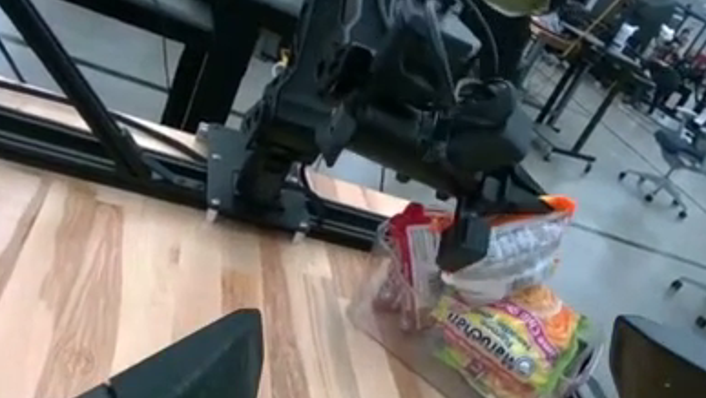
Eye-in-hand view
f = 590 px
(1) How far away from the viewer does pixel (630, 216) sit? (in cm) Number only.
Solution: 458.8
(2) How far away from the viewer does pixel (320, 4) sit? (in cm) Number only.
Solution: 63.2
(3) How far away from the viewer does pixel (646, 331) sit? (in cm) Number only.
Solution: 9.2
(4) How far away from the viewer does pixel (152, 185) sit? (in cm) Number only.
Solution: 68.1
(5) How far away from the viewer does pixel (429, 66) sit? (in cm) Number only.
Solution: 45.2
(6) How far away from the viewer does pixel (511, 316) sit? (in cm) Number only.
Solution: 57.0
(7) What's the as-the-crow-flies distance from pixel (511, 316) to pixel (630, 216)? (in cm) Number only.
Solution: 451.0
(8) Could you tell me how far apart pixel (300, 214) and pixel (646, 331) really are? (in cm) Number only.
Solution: 65.9
